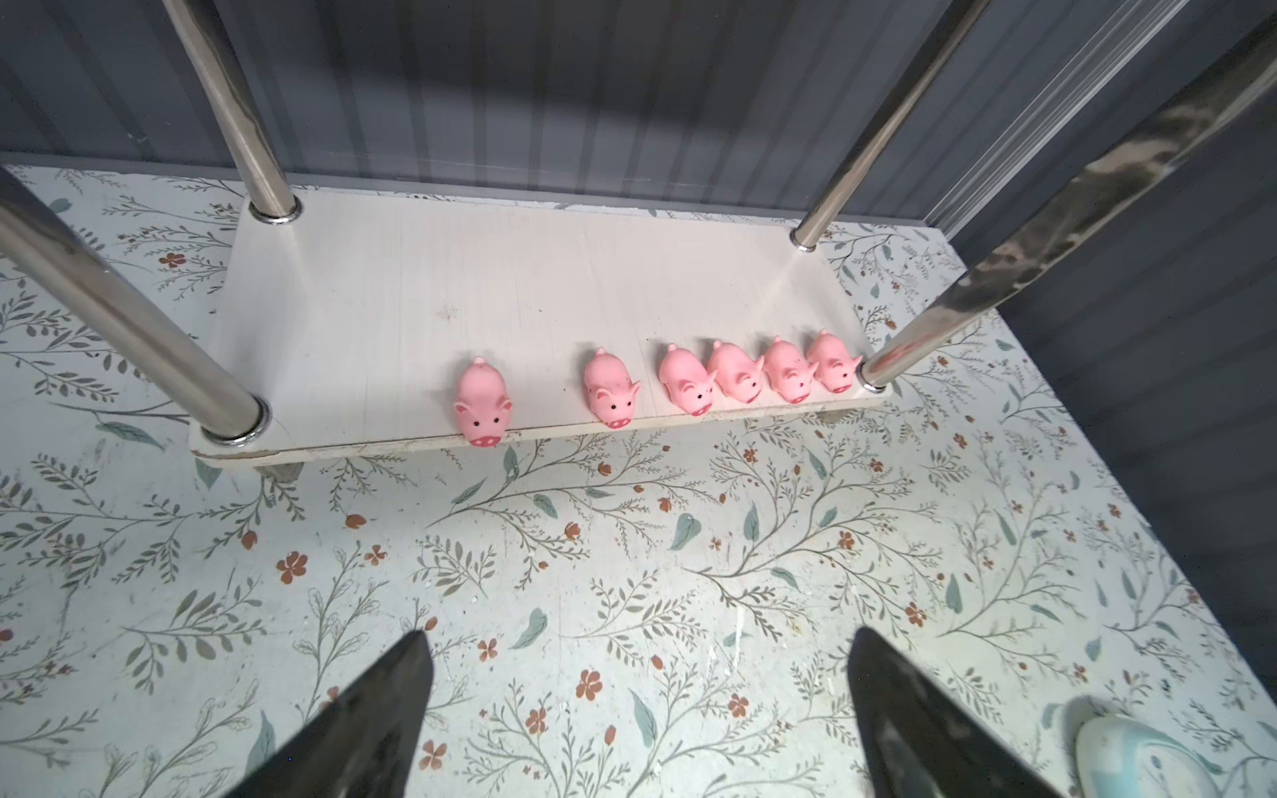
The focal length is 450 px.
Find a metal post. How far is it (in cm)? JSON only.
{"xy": [978, 289], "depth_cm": 31.3}
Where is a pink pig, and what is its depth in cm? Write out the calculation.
Pixel: (481, 403)
Opposite edges: (456, 397), (511, 407)
Apparent size = √((511 - 456)² + (407 - 397)²) = 56 px
True size ≈ 3.2 cm
Depth = focal length · true size / apparent size = 450 · 3.2 / 56 = 25.7 cm
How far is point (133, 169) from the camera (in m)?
0.376
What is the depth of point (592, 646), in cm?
30.1
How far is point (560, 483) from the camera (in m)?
0.348
